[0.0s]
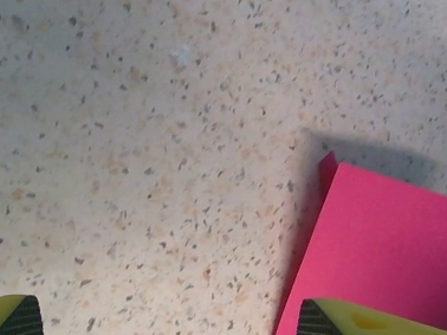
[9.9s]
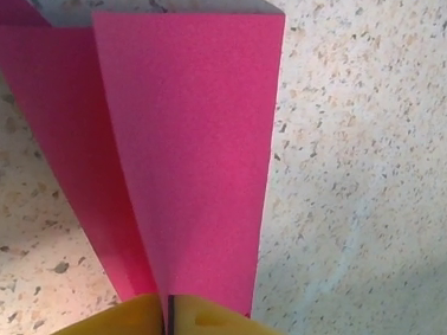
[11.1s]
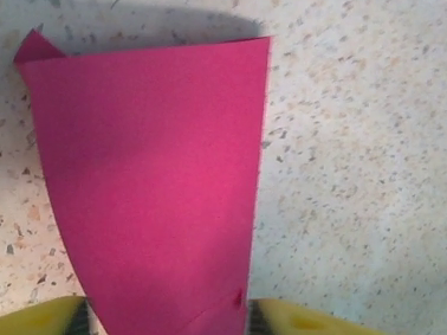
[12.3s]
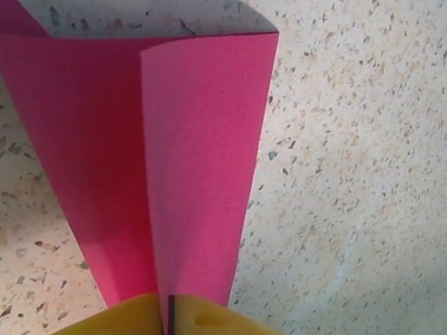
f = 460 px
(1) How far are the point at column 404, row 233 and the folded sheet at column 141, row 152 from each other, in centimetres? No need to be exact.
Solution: 21 centimeters
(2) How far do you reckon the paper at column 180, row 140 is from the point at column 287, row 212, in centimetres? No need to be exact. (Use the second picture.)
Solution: 7 centimeters
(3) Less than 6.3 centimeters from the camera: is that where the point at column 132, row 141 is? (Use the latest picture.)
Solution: No
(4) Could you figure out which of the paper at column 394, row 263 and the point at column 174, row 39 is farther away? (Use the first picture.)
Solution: The paper at column 394, row 263
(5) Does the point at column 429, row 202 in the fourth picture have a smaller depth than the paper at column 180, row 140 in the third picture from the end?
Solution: No
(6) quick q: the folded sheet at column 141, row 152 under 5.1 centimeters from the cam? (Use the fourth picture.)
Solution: No
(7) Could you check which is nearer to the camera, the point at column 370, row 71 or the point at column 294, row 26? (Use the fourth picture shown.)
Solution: The point at column 294, row 26
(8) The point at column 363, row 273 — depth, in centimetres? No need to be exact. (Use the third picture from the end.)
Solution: 25 centimeters
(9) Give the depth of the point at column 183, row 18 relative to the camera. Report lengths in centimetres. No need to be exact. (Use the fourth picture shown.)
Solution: 11 centimeters
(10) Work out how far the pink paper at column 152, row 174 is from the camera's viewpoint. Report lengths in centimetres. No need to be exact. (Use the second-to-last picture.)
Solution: 14 centimeters
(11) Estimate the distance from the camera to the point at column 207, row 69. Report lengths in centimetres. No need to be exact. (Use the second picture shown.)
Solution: 11 centimeters
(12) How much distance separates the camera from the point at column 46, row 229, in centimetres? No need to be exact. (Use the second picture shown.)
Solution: 10 centimeters
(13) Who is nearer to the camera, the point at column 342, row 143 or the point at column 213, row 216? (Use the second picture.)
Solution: The point at column 213, row 216
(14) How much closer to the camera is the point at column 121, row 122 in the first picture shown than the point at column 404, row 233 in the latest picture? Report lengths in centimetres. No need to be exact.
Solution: 12 centimeters
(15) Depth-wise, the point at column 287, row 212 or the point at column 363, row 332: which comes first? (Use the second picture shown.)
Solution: The point at column 287, row 212
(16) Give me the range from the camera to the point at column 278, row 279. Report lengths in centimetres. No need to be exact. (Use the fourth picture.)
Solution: 20 centimeters
